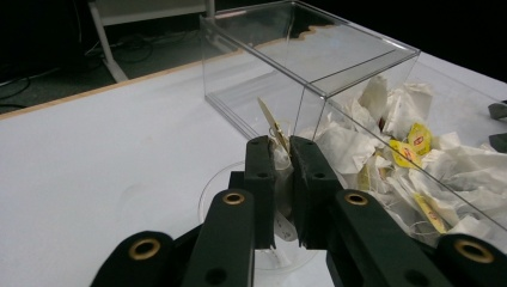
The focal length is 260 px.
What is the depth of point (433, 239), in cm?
18.3
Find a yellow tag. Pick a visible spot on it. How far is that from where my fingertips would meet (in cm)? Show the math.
Where the fingertips would meet: at (275, 160), depth ≈ 11.4 cm
Yellow tag: at (409, 157), depth ≈ 24.1 cm
Forward = object depth - fingertip depth = 24.1 - 11.4 = 12.7 cm
Right of the fingertips ≈ 13.6 cm
Down from the fingertips ≈ 0.5 cm
Total distance = √(forward² + right² + down²) = √(12.7² + 13.6² + 0.5²) = 18.6 cm
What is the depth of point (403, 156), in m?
0.225
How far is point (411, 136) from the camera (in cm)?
25.6
